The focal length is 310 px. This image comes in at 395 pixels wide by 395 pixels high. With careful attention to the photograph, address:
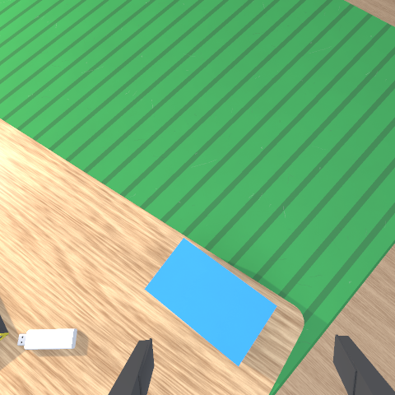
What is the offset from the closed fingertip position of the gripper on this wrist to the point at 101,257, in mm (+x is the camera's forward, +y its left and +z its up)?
(119, 101, 24)

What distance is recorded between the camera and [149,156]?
29.4 cm

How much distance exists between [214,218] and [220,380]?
0.12 m

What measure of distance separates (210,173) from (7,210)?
0.611 ft

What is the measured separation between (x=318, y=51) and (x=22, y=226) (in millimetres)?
324

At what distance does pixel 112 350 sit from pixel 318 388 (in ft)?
2.85

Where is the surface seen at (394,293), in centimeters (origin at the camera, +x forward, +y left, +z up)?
(92.0, -60.7, -29.5)

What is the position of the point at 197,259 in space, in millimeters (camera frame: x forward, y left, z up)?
(228, 0, -45)

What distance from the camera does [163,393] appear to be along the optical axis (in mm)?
225

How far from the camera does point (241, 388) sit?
0.714 ft

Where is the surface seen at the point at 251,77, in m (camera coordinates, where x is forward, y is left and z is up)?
(0.307, -0.054, 0.118)

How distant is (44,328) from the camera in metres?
0.26

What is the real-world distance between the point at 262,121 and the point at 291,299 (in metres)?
0.16

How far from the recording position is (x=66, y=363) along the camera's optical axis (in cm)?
24.3

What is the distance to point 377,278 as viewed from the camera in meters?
0.94

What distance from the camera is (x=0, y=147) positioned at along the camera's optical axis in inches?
12.73

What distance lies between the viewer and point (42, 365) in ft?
0.81

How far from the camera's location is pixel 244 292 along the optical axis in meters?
0.21

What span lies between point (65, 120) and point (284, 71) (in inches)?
8.76
